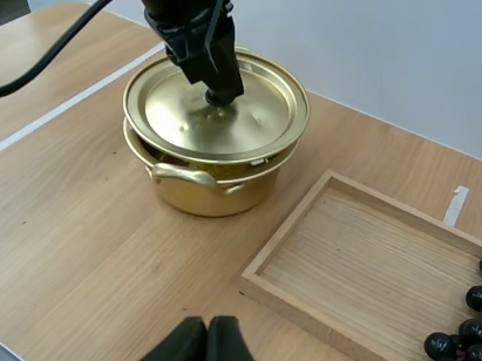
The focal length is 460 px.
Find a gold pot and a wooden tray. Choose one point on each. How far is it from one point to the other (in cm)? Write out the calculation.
Gold pot: at (212, 158), depth ≈ 36.8 cm
Wooden tray: at (366, 272), depth ≈ 40.0 cm
Gap across the image ≈ 16.3 cm
Depth gap = 40.0 - 36.8 = 3.2 cm
Straight-line distance = sqrt(gap across the image^2 + depth gap^2) = sqrt(16.3^2 + 3.2^2) = 16.6 cm
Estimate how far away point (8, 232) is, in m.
0.412
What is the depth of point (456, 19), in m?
0.448
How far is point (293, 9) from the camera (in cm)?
53.5
